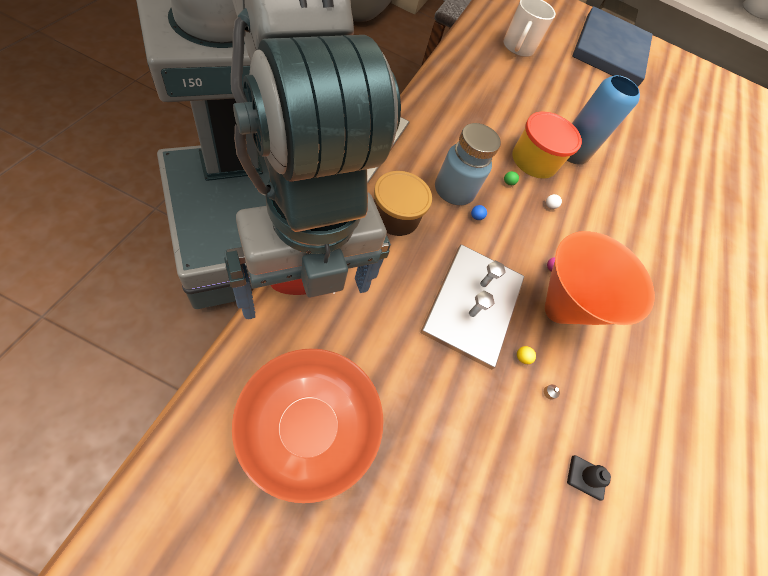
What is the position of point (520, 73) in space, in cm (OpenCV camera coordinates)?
(33.0, -51.9, 99.5)

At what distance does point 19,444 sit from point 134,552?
0.98m

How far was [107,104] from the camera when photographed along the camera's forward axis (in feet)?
5.54

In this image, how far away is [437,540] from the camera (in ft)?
1.60

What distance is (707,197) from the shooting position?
0.91 m

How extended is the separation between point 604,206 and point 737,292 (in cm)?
29.3

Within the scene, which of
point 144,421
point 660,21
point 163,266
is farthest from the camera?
point 660,21

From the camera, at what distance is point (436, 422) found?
1.815ft

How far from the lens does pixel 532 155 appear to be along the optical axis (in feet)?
2.60

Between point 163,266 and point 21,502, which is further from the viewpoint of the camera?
point 163,266

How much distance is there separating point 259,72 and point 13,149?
6.166 ft

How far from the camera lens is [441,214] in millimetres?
730

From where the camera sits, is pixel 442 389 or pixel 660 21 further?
pixel 660 21

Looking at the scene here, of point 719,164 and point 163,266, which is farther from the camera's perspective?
point 163,266

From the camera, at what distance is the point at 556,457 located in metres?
0.56

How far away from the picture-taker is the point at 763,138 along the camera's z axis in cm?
108.3

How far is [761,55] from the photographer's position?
8.820 feet

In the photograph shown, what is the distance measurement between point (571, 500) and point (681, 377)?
11.86 inches

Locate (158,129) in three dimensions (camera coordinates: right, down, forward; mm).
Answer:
(-921, -648, 1680)

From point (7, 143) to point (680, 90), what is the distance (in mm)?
2221

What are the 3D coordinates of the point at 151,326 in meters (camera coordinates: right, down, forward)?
(-0.737, 0.122, 1.304)

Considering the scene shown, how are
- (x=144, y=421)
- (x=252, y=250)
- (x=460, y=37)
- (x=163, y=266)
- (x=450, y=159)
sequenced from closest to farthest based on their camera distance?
(x=252, y=250)
(x=450, y=159)
(x=460, y=37)
(x=144, y=421)
(x=163, y=266)

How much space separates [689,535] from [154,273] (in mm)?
1499
